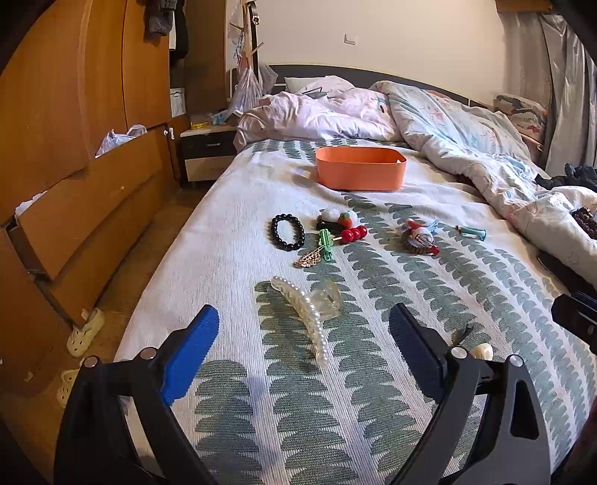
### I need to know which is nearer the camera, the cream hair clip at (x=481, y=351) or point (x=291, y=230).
The cream hair clip at (x=481, y=351)

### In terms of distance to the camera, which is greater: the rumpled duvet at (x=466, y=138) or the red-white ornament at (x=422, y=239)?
The rumpled duvet

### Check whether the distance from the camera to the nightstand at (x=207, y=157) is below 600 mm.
No

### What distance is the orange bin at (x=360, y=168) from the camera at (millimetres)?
Approx. 435 mm

